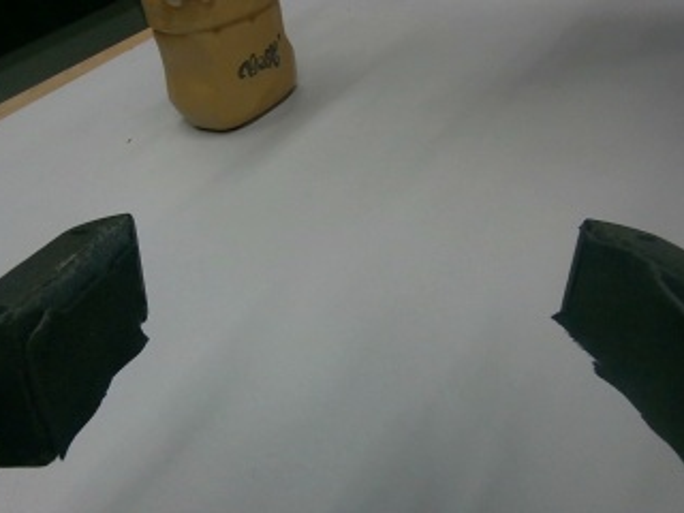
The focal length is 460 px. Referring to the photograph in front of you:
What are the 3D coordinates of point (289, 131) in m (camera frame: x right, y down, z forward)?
(-0.031, -0.074, 0.273)

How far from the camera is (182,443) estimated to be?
0.145 meters

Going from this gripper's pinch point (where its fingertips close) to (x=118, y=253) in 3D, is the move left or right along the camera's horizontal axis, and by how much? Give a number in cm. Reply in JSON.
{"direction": "left", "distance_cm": 4.7}

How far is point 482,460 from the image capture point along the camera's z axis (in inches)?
5.14

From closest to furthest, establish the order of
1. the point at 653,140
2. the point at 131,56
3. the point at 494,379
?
the point at 494,379 < the point at 653,140 < the point at 131,56

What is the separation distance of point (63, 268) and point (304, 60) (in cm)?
30.8

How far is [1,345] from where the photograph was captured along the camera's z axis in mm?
60

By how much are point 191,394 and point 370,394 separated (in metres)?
0.062

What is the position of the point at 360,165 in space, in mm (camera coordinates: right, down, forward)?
(9, -47, 240)

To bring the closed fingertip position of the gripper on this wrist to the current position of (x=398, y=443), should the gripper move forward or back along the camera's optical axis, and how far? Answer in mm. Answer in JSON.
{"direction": "forward", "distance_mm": 24}

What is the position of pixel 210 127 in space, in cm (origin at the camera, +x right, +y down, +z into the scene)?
(-8.1, -8.0, 28.1)

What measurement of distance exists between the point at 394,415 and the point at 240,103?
0.204 meters

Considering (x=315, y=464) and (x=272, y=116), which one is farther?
(x=272, y=116)

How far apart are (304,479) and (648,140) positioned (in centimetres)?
21.7

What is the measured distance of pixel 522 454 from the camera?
13.1 cm

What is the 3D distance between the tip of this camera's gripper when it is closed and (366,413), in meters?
0.053

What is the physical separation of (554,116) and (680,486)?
18.5 cm

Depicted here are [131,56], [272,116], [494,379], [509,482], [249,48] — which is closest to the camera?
[509,482]

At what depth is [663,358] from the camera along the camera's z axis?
0.240 ft

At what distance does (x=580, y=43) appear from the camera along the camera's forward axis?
302 millimetres

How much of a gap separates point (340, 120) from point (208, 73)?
8.0cm

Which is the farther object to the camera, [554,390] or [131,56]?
[131,56]

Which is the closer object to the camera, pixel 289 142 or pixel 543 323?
pixel 543 323

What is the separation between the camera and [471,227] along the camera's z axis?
0.648ft

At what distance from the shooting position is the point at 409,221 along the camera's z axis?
0.205 meters

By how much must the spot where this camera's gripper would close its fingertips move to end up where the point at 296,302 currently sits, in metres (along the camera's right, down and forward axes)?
(-0.023, 0.012, 0.068)

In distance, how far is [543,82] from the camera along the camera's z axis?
27.4cm
